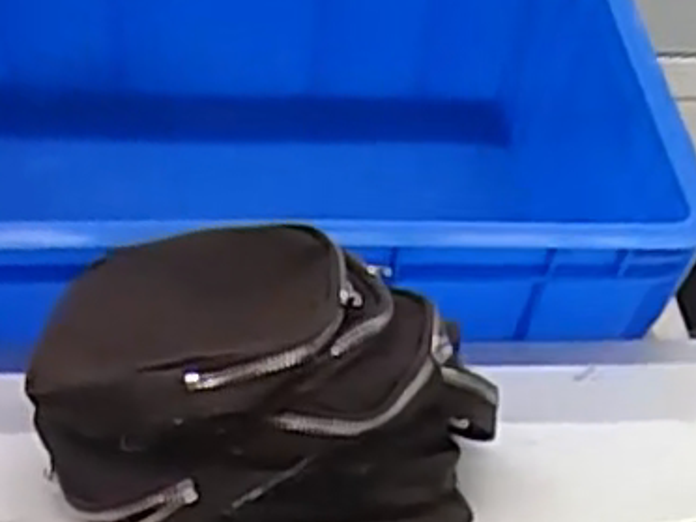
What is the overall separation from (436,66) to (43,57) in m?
0.322

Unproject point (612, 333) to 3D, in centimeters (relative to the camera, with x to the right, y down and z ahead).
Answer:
(15.9, 4.5, 71.8)

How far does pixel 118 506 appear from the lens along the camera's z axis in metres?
0.475

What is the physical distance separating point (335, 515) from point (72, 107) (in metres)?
0.536

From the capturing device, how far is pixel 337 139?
934mm

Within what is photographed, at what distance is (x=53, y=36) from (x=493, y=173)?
0.353 metres

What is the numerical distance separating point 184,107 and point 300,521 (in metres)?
0.523

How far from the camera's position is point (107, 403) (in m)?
0.479

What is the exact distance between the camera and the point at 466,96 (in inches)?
37.19

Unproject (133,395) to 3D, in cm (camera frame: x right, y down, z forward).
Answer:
(-8.8, 5.5, 47.6)

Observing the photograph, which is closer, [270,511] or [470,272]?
[270,511]

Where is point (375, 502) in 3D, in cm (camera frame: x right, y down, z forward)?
(1.2, 10.2, 48.8)

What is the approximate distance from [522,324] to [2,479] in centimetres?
32.0

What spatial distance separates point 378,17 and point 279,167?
13.9 centimetres

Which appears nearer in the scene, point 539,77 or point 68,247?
point 68,247

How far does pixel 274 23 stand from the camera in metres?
0.956

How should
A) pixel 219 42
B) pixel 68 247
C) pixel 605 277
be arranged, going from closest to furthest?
pixel 68 247, pixel 605 277, pixel 219 42

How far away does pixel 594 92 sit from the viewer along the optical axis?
35.00 inches

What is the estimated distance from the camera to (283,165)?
3.065 feet

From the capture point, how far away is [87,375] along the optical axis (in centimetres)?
48.7

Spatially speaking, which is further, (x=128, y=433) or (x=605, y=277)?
(x=605, y=277)

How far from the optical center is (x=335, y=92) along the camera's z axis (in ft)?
3.084

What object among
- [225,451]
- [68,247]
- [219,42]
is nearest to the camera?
[225,451]
